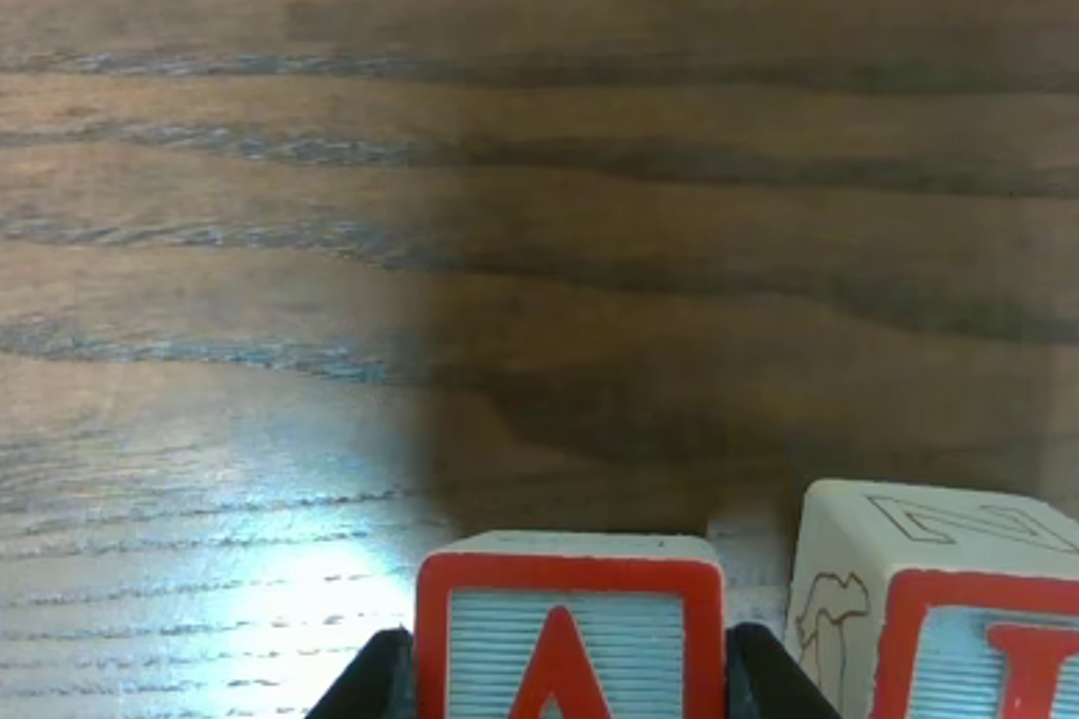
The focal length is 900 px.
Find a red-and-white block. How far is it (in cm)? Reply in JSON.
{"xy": [986, 626], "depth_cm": 8.5}
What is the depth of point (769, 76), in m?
0.108
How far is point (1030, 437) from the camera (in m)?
0.114
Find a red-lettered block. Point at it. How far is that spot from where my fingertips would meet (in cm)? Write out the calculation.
Where the fingertips would meet: at (553, 701), depth ≈ 9.5 cm
Red-lettered block: at (567, 620), depth ≈ 8.2 cm
Forward = object depth - fingertip depth = 8.2 - 9.5 = -1.3 cm
Right of the fingertips ≈ 0.1 cm
Down from the fingertips ≈ -1.2 cm
Distance = √(forward² + right² + down²) = √((-1.3)² + 0.1² + (-1.2)²) = 1.8 cm
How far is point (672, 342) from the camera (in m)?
0.113
